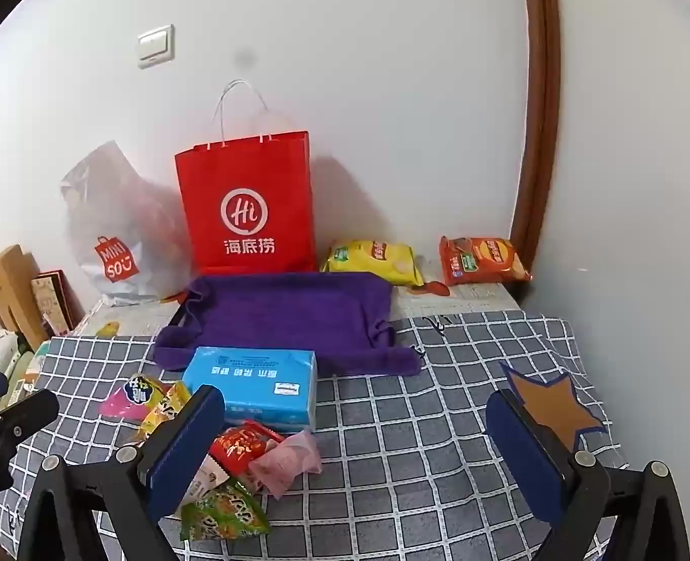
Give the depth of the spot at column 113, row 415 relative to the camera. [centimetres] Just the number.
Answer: 26.4
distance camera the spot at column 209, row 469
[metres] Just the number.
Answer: 0.237
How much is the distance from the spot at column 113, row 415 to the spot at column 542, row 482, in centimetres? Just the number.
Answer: 39.6
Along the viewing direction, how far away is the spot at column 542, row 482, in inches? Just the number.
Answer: 2.3
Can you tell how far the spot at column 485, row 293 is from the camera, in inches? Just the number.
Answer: 22.5
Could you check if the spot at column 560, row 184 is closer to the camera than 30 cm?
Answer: no
